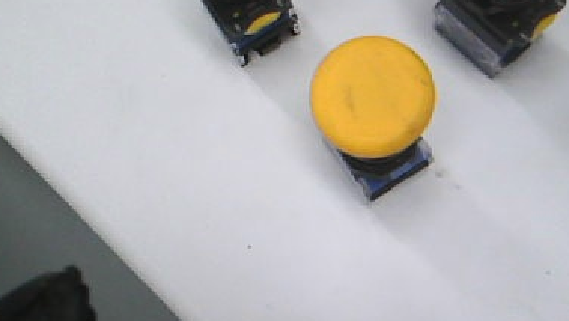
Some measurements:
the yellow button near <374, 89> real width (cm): 3.7
